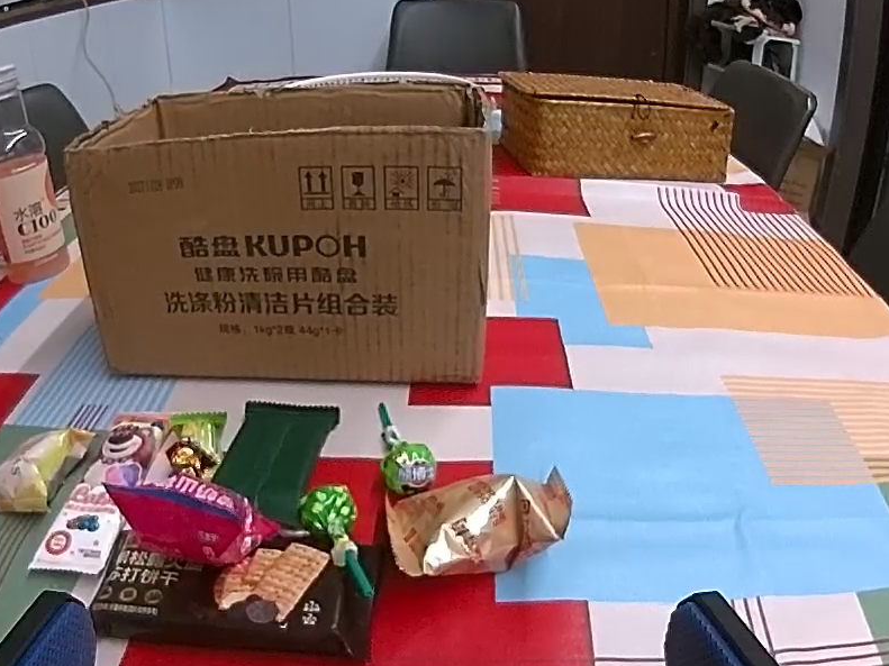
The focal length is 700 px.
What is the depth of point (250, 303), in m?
0.378
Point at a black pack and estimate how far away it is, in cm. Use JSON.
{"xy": [236, 594], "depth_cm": 26.4}
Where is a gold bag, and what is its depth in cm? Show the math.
Position in the image: (471, 526)
Endpoints: (393, 545), (571, 508)
Size in the image = √((571 - 393)² + (545 - 508)²) = 182 px
Real size ≈ 7.6 cm
Depth = focal length · real size / size in the image = 700 · 7.6 / 182 = 29.2 cm
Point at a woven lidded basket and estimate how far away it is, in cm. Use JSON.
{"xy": [613, 126], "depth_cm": 68.2}
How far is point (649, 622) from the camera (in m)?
0.260
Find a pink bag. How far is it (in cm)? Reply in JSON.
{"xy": [191, 516], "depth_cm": 24.1}
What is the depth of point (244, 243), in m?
0.356
